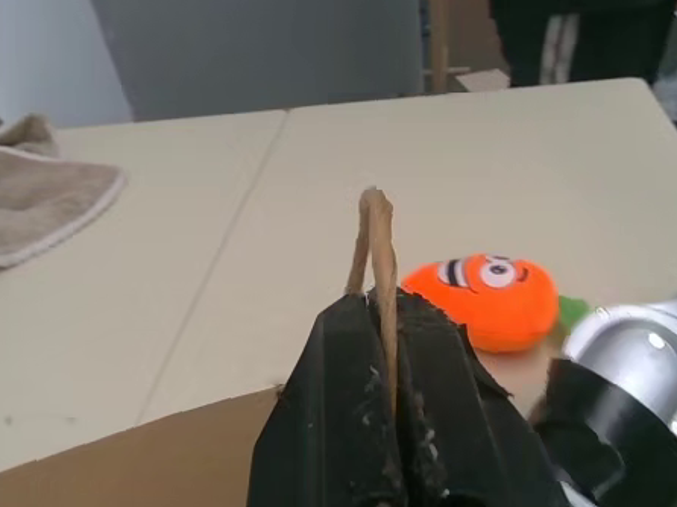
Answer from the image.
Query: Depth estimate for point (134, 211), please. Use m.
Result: 0.561
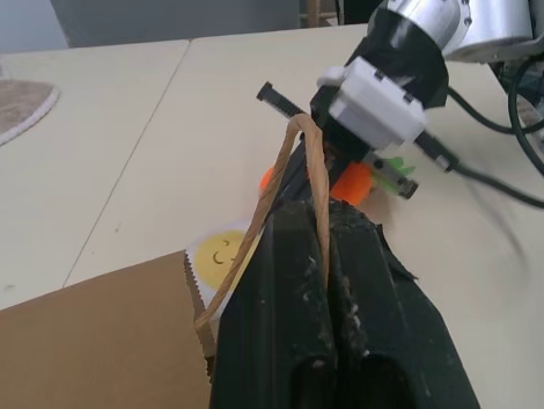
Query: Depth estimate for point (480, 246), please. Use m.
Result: 0.315
